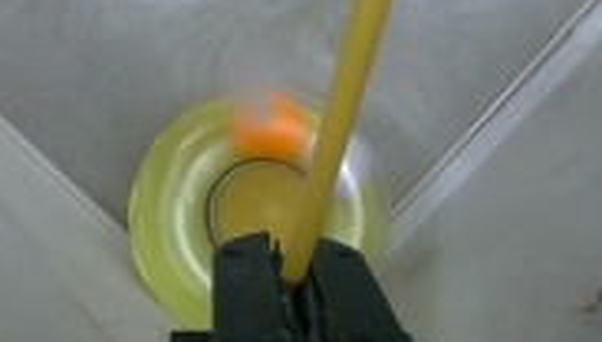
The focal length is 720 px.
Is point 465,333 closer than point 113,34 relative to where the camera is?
Yes

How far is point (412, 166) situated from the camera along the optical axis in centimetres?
29.4

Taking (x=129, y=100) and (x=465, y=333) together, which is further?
(x=129, y=100)

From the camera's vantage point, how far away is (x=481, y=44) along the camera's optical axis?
0.969 feet

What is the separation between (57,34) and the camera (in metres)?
0.276

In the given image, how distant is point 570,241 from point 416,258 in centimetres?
8.3

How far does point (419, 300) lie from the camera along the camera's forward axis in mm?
232

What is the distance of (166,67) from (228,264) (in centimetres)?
17.9

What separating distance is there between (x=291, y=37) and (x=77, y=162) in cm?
9.7

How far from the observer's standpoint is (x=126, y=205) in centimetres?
28.1

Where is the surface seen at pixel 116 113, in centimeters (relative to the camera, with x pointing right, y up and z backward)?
(-7.3, 2.3, -27.9)

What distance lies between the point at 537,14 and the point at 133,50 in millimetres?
158

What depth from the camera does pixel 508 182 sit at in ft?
0.821

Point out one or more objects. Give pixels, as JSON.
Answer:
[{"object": "thin yellow stick", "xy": [356, 44]}, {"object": "yellow-green ring", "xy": [182, 208]}]

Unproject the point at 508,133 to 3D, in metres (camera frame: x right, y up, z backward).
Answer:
(0.079, 0.014, -0.291)

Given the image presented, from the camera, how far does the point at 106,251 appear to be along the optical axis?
0.890 ft

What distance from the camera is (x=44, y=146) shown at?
0.906ft
